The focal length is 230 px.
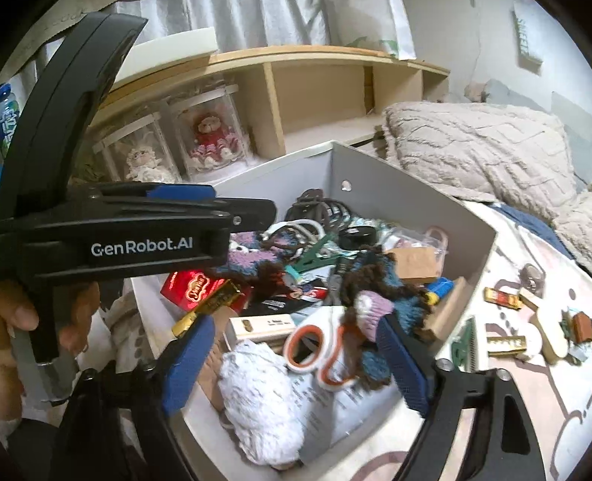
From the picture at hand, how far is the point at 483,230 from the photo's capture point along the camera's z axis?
0.631ft

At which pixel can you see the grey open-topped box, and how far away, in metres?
[415,191], 0.253 metres

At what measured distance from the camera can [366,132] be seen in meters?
0.681

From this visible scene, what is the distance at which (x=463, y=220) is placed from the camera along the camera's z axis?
0.210m

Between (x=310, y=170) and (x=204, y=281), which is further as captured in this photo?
(x=310, y=170)

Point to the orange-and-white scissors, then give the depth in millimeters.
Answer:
[321,350], 152 millimeters

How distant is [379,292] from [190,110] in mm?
553

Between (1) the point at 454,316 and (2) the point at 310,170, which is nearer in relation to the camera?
(1) the point at 454,316

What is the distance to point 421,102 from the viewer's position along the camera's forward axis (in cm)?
51.2

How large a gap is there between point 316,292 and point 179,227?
15.2cm

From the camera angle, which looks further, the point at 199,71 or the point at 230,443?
the point at 199,71

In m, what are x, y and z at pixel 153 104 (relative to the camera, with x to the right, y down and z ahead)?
(-0.308, -0.302, 0.376)

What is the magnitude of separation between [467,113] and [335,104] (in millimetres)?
523

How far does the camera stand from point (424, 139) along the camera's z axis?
1.373 ft

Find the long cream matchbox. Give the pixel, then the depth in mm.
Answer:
[262, 327], 162 mm

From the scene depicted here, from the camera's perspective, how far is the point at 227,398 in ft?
0.379

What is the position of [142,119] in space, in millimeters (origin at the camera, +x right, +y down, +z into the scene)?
(-312, -253, 353)

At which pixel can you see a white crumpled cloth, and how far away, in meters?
[257, 395], 0.109 meters

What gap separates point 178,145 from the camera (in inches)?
18.28

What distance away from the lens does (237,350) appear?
0.442 ft

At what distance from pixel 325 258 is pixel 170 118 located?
472mm
